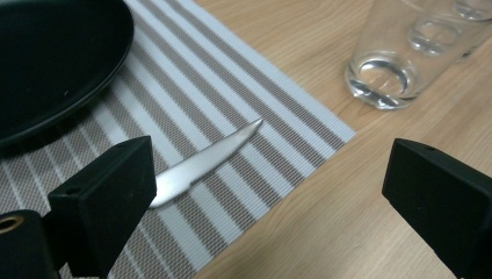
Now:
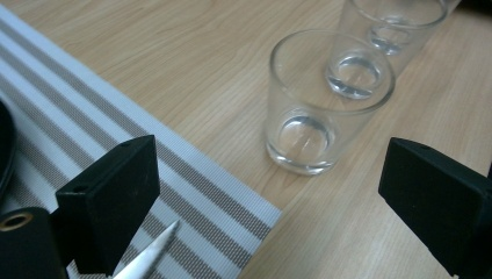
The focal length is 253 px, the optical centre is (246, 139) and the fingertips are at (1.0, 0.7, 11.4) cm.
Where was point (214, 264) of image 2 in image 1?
[291, 159]
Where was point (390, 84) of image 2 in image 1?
out of view
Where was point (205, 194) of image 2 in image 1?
[286, 106]
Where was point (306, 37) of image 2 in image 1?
out of view
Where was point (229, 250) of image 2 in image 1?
[305, 152]
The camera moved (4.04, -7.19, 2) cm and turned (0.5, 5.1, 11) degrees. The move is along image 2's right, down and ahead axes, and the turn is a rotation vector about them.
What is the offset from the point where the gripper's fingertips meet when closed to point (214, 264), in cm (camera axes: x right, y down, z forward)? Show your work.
Match in image 1: (291, 159)
Lens distortion: small
Corrected for the turn = (291, 159) rotated by (-0.5, -5.1, -11) degrees = (271, 154)
Parallax in y = 154 − 264 = -110 px
Pixels from centre = 154 − 139 = 15 px
Depth = (focal length × move down − pixels from centre × move ahead) ÷ parallax = (253 × (-7.19) − 15 × 2) ÷ (-110) = (-1819.07 − 30) ÷ (-110) = -1849.07 ÷ (-110) = 16.8 cm
Right of the camera = (x − centre x) × depth ÷ focal length = (214 − 246) × 16.8 ÷ 253 = -2.1 cm
Down from the camera = (y − centre y) × depth ÷ focal length = (264 − 139) × 16.8 ÷ 253 = 8.3 cm
Offset = (right, down, depth) − fingertips = (-2.1, 8.3, 16.8) − (1.0, 0.7, 11.4) = (-3.1, 7.6, 5.4) cm
Between the fingers? no
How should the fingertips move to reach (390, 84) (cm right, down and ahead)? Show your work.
Match in image 1: out of view, so can't triangulate
Depth by eye ≈ 14.2 cm
Right of the camera = (x − centre x) × depth ÷ focal length = (390 − 246) × 14.2 ÷ 253 = 8.1 cm
Down from the camera = (y − centre y) × depth ÷ focal length = (84 − 139) × 14.2 ÷ 253 = -3.1 cm
Offset = (right, down, depth) − fingertips = (8.1, -3.1, 14.2) − (1.0, 0.7, 11.4) = (7.1, -3.8, 2.8) cm
Between the fingers? no
